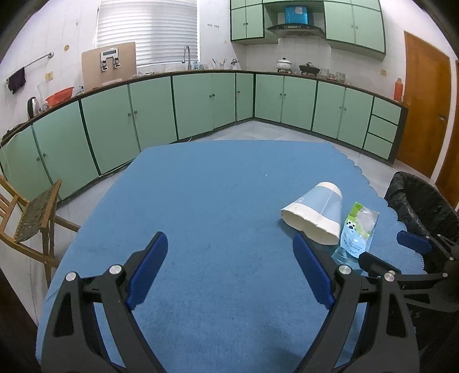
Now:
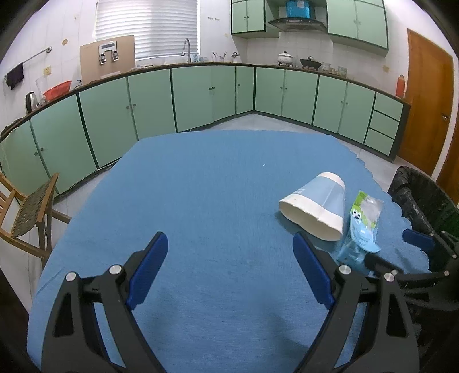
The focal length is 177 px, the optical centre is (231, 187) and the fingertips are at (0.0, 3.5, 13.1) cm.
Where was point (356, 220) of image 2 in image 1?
[350, 230]
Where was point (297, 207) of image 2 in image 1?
[297, 215]
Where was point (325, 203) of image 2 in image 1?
[323, 211]
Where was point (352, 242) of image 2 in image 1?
[342, 249]
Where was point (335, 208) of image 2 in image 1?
[333, 215]
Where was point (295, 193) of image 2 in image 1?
[295, 202]
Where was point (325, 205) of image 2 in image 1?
[323, 213]
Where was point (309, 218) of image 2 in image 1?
[309, 225]
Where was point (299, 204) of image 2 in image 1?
[300, 212]
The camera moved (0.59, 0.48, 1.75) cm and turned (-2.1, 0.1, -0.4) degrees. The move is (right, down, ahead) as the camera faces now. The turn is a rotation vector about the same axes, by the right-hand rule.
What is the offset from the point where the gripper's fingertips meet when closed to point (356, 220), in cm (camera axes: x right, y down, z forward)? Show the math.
In image 1: (350, 230)
Lens distortion: too large to triangulate
Depth by eye ≈ 16.7 cm
Right of the camera ≈ 14.8 cm
Down from the camera ≈ 3.9 cm
From the fingertips = (right, down, depth) − fingertips = (14.8, 3.9, 16.7) − (0.0, 3.5, 13.1) = (14.8, 0.4, 3.6) cm
Is that point where the fingertips would close? no
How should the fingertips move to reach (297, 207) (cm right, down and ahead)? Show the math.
In image 1: (297, 215)
Lens distortion: small
Corrected for the turn = (297, 215) rotated by (2.1, -0.1, 0.4) degrees = (296, 209)
Parallax in y = 209 − 207 = 2 px, too small to triangulate
Depth by eye ≈ 18.6 cm
Right of the camera ≈ 7.3 cm
Down from the camera ≈ 2.2 cm
From the fingertips = (right, down, depth) − fingertips = (7.3, 2.2, 18.6) − (0.0, 3.5, 13.1) = (7.3, -1.3, 5.5) cm
Is that point where the fingertips would close? no
